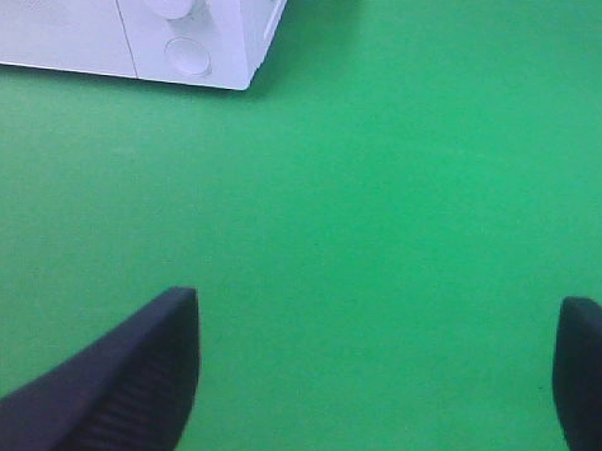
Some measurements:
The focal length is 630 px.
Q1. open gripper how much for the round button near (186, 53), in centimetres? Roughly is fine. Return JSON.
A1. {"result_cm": 4}

